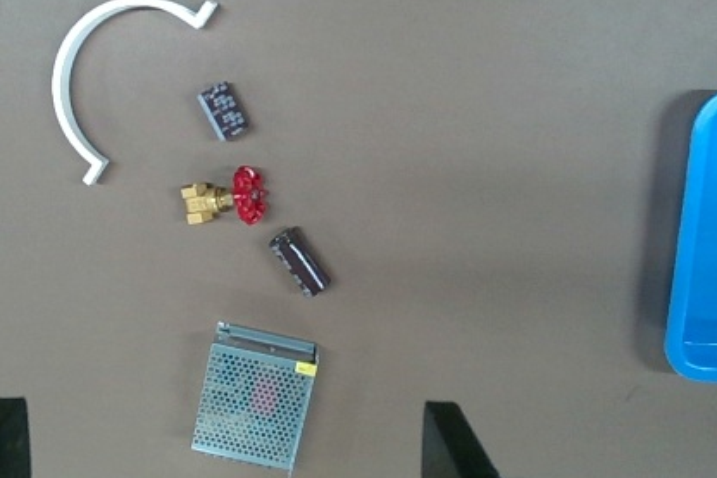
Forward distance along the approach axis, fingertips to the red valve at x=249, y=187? about 16.5 in
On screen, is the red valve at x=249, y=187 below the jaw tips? nope
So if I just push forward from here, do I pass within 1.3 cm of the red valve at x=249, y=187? nope
